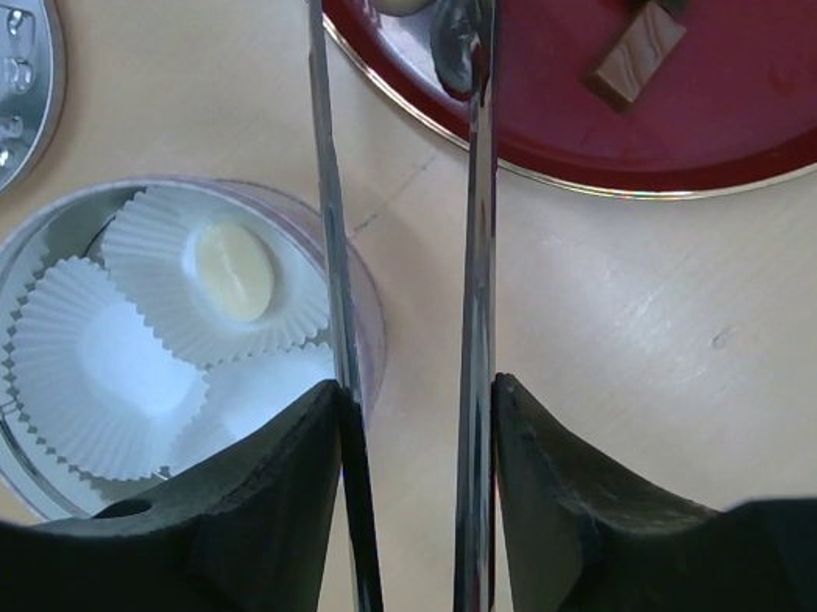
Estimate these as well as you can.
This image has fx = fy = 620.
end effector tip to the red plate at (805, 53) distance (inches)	8
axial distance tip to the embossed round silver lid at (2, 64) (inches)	6
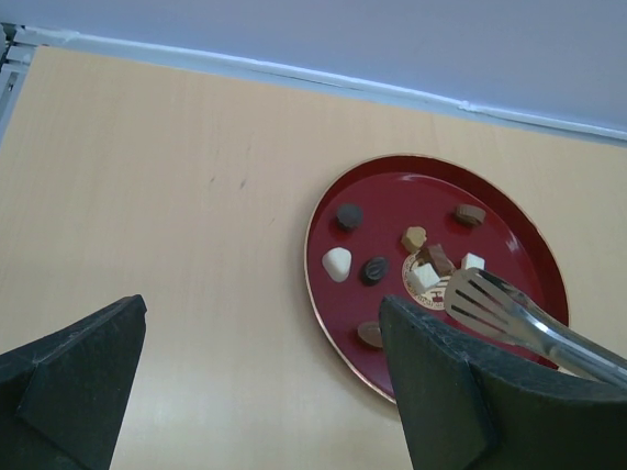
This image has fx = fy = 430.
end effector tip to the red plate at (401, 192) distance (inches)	16
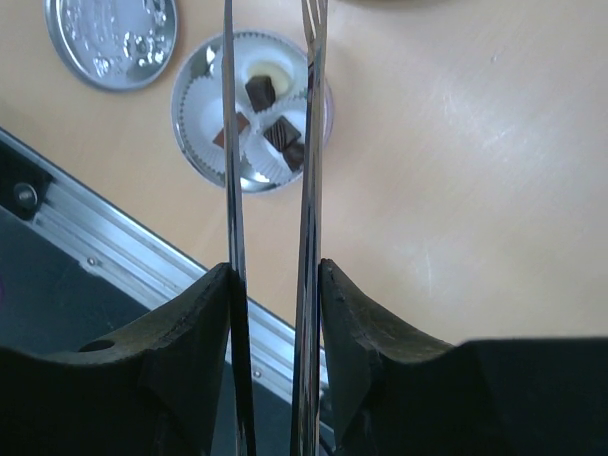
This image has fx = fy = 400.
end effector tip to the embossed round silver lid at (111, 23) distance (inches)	14
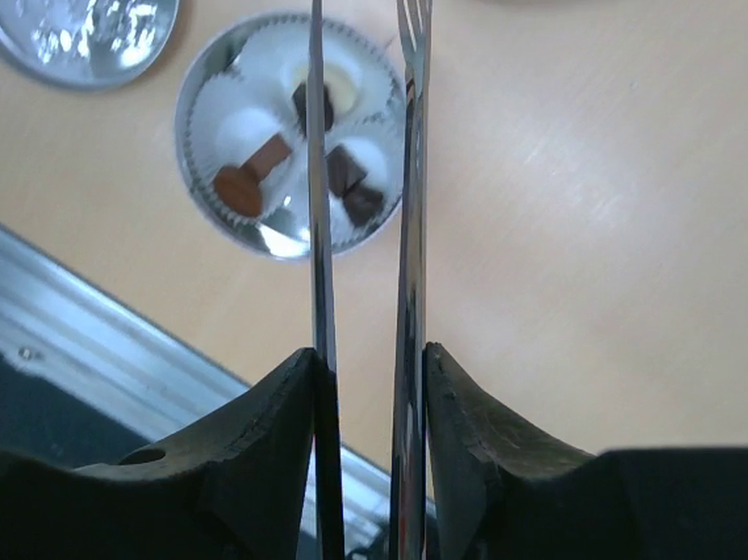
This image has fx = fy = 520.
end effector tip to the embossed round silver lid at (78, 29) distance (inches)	12
